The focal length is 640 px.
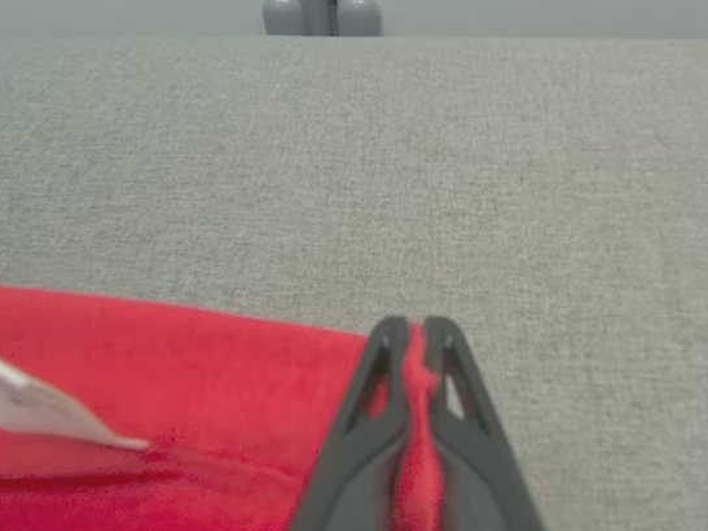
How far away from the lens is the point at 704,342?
0.575ft

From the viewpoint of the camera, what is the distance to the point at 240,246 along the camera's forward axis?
218 mm

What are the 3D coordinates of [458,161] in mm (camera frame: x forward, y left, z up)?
(241, -40, 40)

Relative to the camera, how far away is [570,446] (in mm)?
158

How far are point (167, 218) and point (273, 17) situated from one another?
43.3cm

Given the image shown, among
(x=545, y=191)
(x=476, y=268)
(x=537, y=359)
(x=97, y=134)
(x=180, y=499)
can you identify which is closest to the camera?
(x=180, y=499)

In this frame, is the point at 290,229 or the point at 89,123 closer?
the point at 290,229

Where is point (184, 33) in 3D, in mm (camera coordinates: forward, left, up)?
(648, 163, 226)

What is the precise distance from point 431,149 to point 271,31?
42.6 centimetres

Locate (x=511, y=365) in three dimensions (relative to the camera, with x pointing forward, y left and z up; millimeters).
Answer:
(176, -45, -28)

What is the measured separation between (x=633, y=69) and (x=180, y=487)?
259 mm

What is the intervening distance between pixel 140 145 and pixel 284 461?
0.539 feet

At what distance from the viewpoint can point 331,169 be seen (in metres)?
0.24

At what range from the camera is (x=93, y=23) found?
2.162 ft

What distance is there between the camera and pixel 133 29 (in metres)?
0.66

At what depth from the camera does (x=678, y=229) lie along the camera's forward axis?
8.13 inches

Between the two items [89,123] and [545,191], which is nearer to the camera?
[545,191]

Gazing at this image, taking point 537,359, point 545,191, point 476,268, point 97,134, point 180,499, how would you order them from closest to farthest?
point 180,499, point 537,359, point 476,268, point 545,191, point 97,134

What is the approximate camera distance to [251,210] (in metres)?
0.23

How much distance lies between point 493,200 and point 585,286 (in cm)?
4.9

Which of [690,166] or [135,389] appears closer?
[135,389]

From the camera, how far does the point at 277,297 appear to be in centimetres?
20.2

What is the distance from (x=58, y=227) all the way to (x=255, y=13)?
0.45m
